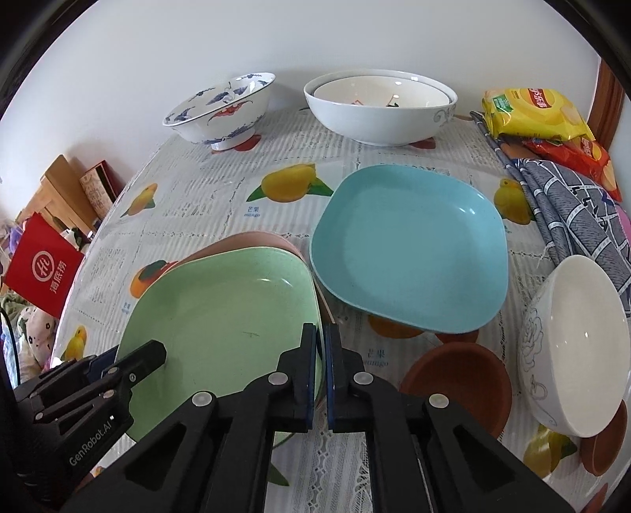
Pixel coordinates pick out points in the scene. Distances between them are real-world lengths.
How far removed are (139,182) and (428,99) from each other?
0.484 metres

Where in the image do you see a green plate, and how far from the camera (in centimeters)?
[221, 315], 15.9 centimeters

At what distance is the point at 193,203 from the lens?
0.254 metres

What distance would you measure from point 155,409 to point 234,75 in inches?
19.41

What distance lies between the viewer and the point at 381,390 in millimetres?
69

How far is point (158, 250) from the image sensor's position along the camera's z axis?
8.83 inches

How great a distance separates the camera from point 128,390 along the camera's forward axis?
0.094 metres

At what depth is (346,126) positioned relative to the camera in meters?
0.227

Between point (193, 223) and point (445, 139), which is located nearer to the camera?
point (193, 223)

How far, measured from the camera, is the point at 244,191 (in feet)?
0.799

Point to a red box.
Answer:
[43, 268]

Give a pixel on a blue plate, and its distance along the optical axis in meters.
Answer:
(410, 245), 0.184 meters

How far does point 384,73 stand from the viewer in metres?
0.281

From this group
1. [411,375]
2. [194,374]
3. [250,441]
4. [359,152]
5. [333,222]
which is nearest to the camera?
[250,441]

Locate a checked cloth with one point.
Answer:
(571,205)

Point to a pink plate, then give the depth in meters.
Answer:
(252, 240), 0.176 meters

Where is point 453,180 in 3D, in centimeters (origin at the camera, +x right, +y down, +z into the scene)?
(11.7, -7.8, 18.2)

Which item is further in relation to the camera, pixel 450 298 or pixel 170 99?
pixel 170 99

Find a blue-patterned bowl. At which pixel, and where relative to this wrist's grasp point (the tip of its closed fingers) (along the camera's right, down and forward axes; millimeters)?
(224, 106), offset (-114, -227, 92)

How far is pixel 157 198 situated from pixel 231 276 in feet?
0.741

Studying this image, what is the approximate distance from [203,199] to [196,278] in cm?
12.9

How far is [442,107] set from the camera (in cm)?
18.4

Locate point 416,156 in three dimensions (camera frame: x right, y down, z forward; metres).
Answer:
(0.106, -0.124, 0.234)
